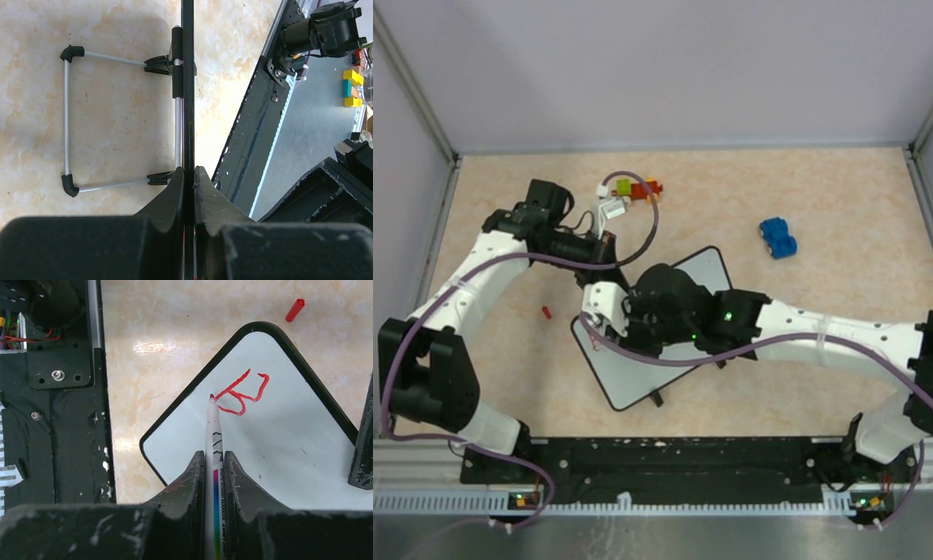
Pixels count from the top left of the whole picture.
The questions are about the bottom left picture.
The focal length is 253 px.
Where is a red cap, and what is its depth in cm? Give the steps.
Location: (294, 310)
Opposite edges: (286, 320), (303, 299)
Apparent size = sqrt((303 - 286)^2 + (320 - 299)^2) = 27 px
Actual size ≈ 3.5 cm
Depth = focal length * actual size / apparent size = 253 * 3.5 / 27 = 32.8 cm
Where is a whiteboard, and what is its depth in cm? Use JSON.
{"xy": [291, 449], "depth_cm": 17.4}
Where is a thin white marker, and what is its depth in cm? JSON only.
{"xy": [213, 426], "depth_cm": 15.5}
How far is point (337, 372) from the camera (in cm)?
34.7
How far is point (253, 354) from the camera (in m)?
0.162
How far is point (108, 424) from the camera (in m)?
0.310
